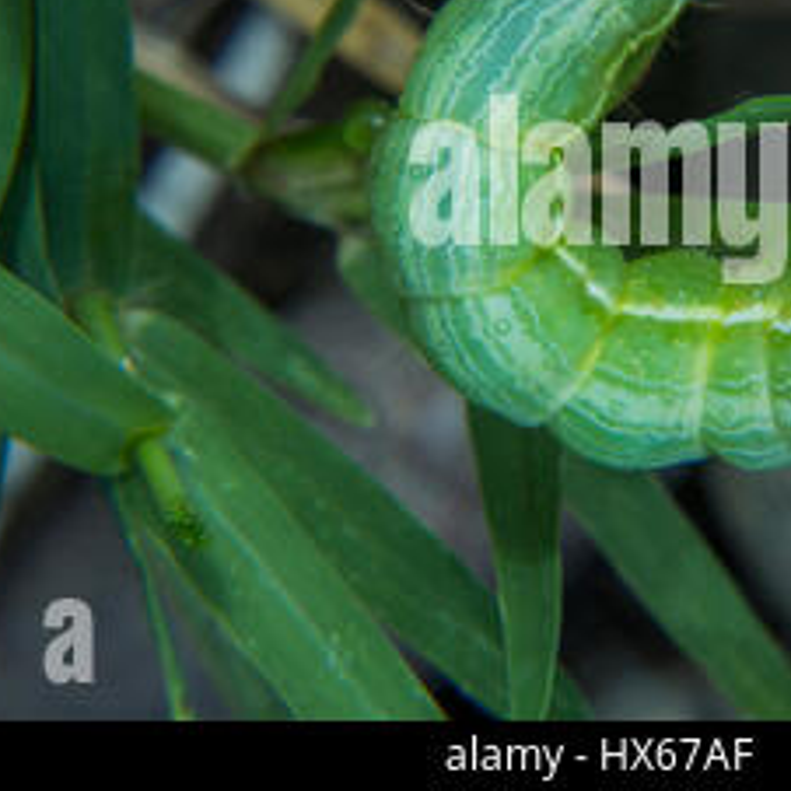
Q: The green grass blade at (341,512) is how far from the camera? A rough figure will do. Say it as you would aloud.
A: Seven centimetres
